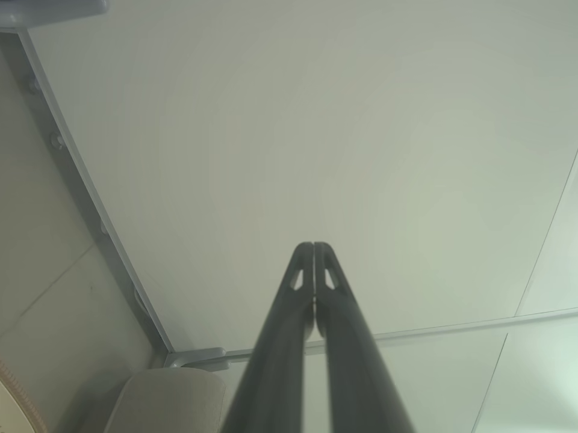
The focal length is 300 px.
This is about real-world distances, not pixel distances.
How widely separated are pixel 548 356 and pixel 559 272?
42.3 cm

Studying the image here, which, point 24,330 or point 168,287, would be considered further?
point 168,287

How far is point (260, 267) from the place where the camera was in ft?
2.713

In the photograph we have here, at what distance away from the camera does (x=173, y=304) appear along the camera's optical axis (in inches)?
35.13

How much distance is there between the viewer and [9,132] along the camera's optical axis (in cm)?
60.4

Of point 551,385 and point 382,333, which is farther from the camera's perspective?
point 551,385

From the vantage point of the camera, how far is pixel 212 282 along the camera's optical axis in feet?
2.804

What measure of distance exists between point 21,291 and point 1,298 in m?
0.042

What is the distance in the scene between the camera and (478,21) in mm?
538

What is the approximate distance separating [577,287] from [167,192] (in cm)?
127.4

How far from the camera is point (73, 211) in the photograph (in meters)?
0.750

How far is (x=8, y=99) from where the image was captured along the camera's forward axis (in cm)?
61.1

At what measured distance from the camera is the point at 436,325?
3.028ft

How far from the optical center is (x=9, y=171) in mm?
596

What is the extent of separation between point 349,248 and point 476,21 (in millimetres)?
569

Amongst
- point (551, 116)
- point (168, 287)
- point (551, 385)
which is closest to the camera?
point (551, 116)

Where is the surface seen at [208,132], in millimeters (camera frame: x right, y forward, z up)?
(-171, 653, 179)

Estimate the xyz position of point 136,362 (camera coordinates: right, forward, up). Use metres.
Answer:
(-0.464, 0.910, -0.450)

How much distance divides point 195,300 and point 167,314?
11.3 centimetres

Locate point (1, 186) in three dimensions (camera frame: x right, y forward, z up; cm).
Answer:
(-53.4, 57.4, 5.6)

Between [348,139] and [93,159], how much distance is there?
56.6 cm

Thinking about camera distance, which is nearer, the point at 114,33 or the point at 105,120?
the point at 114,33

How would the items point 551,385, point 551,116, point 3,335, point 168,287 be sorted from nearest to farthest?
point 3,335
point 551,116
point 168,287
point 551,385
